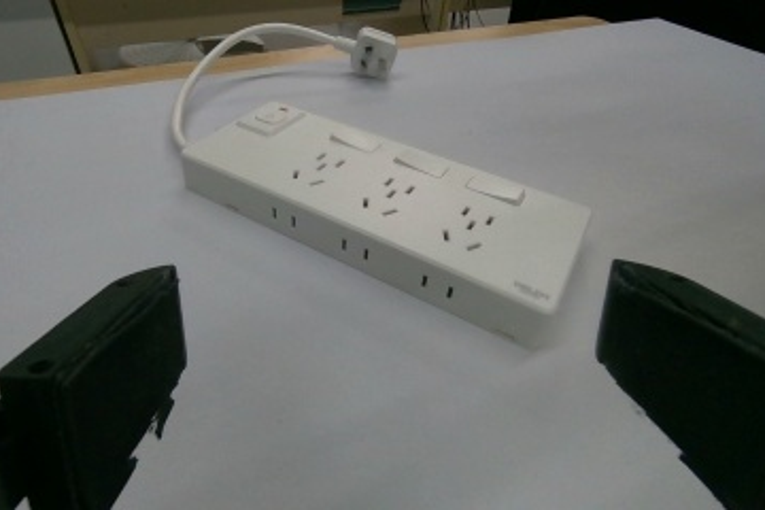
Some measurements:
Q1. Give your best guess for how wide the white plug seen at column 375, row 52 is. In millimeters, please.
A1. 34

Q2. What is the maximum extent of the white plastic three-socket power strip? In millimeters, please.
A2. 210

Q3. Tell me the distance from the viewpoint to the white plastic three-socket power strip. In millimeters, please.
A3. 216

